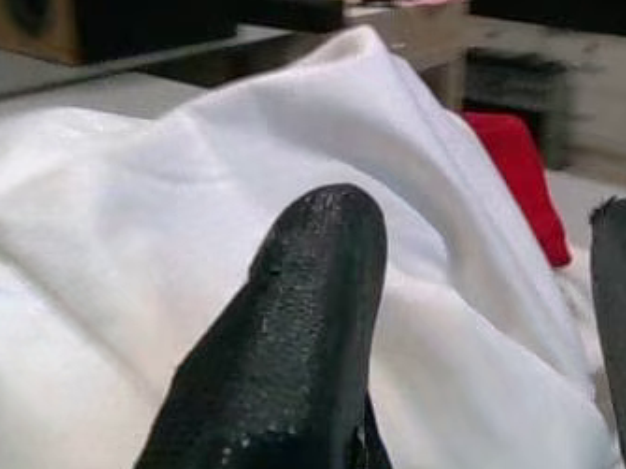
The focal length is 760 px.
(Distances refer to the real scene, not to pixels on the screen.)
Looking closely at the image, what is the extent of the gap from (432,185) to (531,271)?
0.035 m

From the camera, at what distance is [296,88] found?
201 millimetres

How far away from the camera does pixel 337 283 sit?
3.00 inches

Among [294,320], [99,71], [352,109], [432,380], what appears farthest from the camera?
[99,71]

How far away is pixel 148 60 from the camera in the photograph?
96.7 cm

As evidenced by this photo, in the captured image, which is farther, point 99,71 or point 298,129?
point 99,71

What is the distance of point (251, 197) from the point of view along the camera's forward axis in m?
0.184

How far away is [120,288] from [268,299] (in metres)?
0.087

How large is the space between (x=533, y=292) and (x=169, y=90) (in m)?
0.699

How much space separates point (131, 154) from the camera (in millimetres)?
185

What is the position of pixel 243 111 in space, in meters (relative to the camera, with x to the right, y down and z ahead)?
(-0.018, -0.032, 0.198)

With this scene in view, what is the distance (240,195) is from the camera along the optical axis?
0.184 metres

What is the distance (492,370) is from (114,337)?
7.2 cm

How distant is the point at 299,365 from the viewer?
0.067 metres

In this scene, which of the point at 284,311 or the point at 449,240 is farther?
the point at 449,240

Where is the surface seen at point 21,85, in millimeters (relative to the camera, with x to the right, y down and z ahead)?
(-310, -162, 852)

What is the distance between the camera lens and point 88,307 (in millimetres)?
150

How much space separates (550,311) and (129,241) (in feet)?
0.347

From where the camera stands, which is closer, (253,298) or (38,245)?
(253,298)

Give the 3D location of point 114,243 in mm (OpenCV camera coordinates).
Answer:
(-40, 2, 162)

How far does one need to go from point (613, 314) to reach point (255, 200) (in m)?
0.109

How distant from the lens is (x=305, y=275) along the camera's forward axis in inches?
2.99

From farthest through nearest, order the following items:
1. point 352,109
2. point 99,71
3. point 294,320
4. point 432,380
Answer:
1. point 99,71
2. point 352,109
3. point 432,380
4. point 294,320
